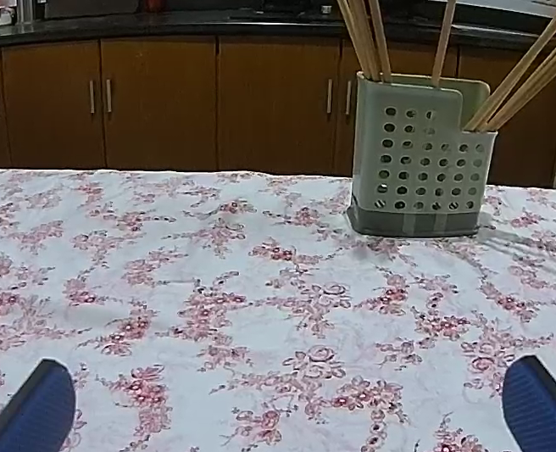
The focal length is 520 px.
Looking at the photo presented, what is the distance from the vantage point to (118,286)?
389 millimetres

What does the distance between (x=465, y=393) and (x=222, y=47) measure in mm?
1429

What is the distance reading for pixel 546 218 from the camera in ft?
1.776

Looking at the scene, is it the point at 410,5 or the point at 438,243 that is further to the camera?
the point at 410,5

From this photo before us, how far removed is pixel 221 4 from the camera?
1990 mm

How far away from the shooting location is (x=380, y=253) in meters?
0.455

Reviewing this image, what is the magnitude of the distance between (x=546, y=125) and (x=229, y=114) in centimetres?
107.2

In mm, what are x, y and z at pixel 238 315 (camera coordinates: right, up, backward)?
(-28, -63, -365)

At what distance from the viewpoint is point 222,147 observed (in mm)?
1664

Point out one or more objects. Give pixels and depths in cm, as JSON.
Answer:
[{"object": "table", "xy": [208, 330], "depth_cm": 34.4}, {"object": "pale green perforated utensil holder", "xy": [420, 164], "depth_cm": 45.9}, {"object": "dark counter", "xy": [90, 29], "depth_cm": 150.7}]

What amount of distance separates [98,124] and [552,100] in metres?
1.526

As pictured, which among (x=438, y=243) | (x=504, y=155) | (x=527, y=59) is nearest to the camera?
(x=527, y=59)

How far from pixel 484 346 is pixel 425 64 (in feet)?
4.552

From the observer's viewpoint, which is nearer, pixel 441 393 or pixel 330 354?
pixel 441 393

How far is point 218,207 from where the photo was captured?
1.762 ft

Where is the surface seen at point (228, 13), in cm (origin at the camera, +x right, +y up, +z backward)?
(-18.1, 76.5, -176.3)

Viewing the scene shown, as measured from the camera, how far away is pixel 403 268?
0.431 meters

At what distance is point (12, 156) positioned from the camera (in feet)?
5.495
